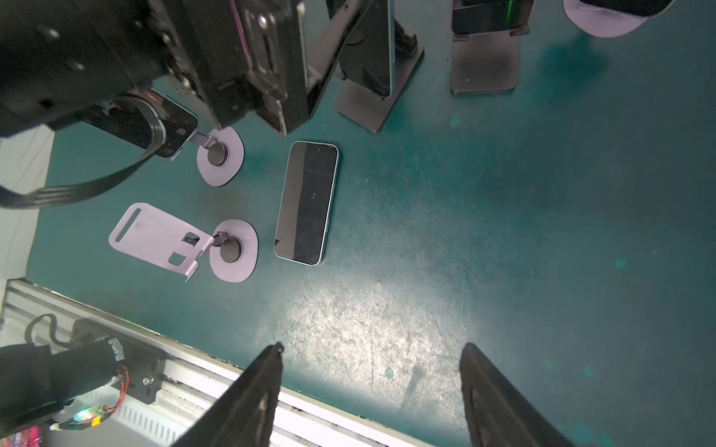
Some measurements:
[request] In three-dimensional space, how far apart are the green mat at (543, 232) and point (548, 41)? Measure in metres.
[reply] ~0.195 metres
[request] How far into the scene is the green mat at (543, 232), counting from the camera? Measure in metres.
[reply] ~0.260 metres
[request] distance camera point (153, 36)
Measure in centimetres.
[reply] ~9.0 centimetres
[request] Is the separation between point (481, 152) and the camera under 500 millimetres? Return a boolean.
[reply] true
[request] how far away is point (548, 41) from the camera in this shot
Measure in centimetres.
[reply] ~27.4 centimetres
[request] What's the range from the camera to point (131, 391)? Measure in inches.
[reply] ~14.7 inches
